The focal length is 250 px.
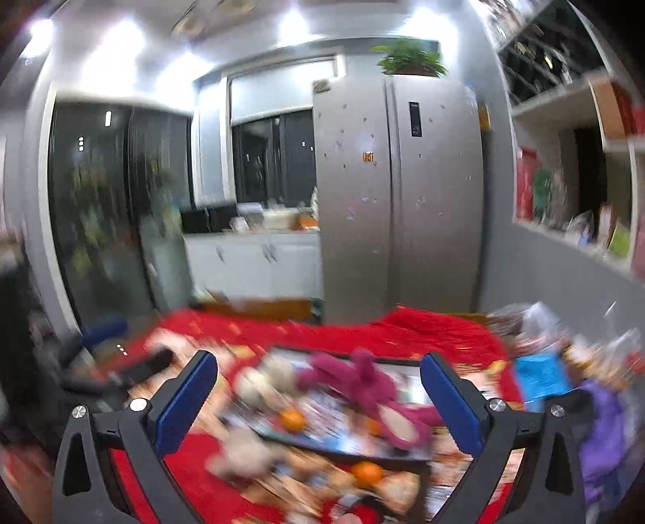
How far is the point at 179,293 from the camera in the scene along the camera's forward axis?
7.243 ft

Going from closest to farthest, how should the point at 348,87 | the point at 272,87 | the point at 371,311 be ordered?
1. the point at 348,87
2. the point at 371,311
3. the point at 272,87

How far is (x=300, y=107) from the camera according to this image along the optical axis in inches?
70.43

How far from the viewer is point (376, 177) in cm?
114.6

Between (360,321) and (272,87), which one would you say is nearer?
(360,321)

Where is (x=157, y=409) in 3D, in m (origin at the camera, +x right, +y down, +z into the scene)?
(-0.053, 0.044, 0.062)

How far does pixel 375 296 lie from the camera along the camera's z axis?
1373 mm

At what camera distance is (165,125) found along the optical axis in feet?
5.438

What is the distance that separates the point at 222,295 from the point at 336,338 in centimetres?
179.6

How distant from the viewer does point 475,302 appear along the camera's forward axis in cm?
124.8

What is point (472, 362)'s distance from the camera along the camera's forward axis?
0.415 metres

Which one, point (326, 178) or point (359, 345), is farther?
point (326, 178)

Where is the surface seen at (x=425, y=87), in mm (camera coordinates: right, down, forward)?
(558, -982, 896)

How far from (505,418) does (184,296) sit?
2.628 metres

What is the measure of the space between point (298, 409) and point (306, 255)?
1.505 m

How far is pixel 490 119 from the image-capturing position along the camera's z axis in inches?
32.96

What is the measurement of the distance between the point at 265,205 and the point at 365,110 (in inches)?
57.04
